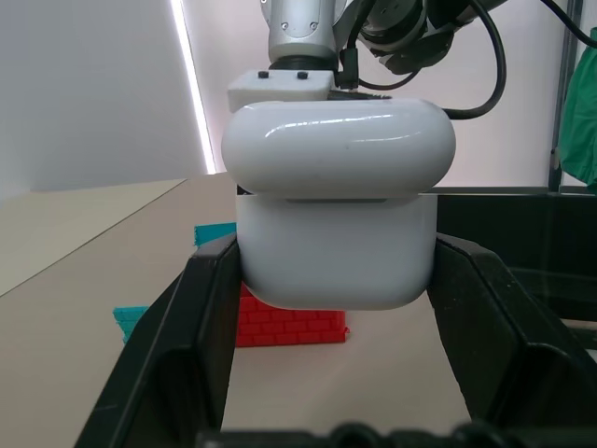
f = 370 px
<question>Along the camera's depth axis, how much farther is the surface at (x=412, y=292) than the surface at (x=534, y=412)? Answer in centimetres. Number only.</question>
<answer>2.4</answer>
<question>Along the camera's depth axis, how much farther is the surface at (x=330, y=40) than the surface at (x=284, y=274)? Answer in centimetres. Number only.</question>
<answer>12.7</answer>
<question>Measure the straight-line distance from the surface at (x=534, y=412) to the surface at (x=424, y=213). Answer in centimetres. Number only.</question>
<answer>4.1</answer>
